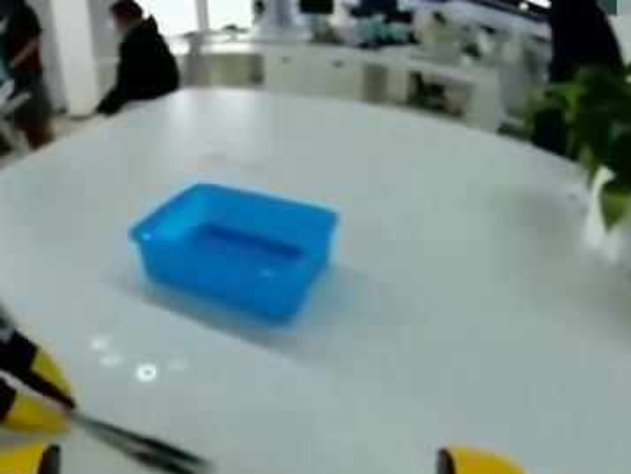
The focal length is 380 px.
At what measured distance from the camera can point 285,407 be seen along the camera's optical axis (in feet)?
0.802

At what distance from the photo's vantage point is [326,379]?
0.269 metres

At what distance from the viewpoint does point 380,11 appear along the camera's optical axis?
4.295m

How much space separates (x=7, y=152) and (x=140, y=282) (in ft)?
7.432

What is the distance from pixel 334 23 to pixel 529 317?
5081mm

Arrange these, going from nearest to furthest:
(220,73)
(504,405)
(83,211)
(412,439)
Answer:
(412,439) → (504,405) → (83,211) → (220,73)

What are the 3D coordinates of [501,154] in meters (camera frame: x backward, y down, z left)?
(-0.800, -0.197, -0.446)

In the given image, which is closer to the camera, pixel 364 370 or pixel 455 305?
pixel 364 370

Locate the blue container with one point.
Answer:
[232,246]

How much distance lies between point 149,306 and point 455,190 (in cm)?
49.4

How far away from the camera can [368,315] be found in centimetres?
33.2

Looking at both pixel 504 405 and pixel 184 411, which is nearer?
pixel 184 411

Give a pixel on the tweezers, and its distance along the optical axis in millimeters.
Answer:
[131, 446], 199 millimeters

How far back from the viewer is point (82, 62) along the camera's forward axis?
294.0cm

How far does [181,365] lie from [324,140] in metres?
0.567

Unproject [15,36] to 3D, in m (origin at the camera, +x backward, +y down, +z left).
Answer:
(-1.404, -1.234, 1.627)

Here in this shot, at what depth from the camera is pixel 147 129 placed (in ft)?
2.515

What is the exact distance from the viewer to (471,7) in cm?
389.4

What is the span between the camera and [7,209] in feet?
1.492
